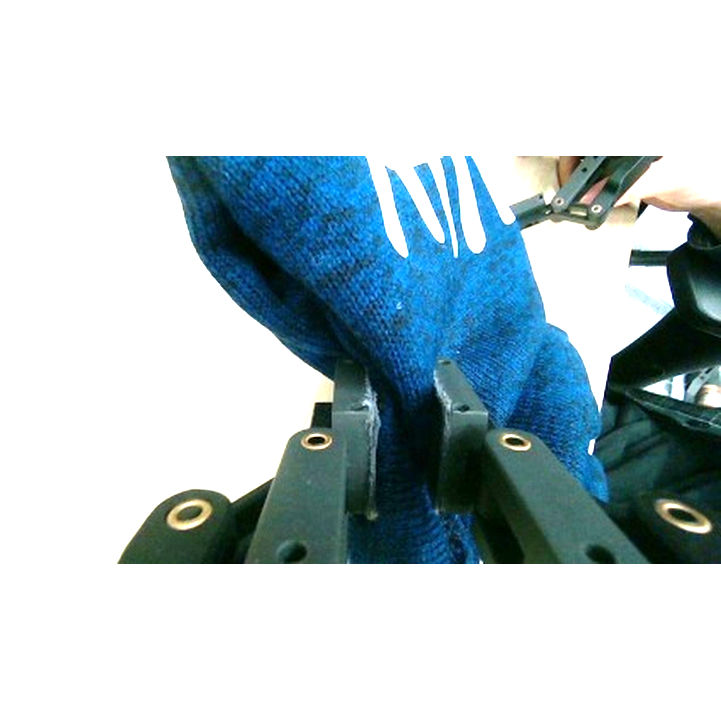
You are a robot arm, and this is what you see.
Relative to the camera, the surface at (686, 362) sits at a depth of 422 millimeters.
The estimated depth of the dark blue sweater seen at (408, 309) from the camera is 88 millimeters.
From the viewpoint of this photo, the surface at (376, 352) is 86 millimeters away.
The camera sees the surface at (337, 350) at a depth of 102 millimeters.
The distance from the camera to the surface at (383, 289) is 82 millimeters.
